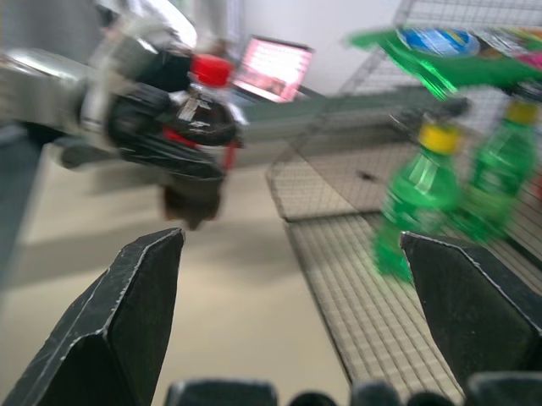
Let me know whether the surface at column 222, row 134 is farther from the camera than 20 cm.
=> Yep.
Checking: how far is the surface at column 159, row 142 from my camera right now? Reply in plain English.
=> Measured from the camera, the surface at column 159, row 142 is 24.9 cm away.
is the surface at column 503, row 267 closer than 5 cm to the camera
=> Nope.
How far does the camera sit from the surface at column 161, row 99? Reply in plain English.
=> The depth of the surface at column 161, row 99 is 25.3 cm.
What is the true 3D distance from the surface at column 168, row 249 to the surface at column 222, row 134? Reply in plain English.
=> The surface at column 168, row 249 and the surface at column 222, row 134 are 17.7 cm apart.
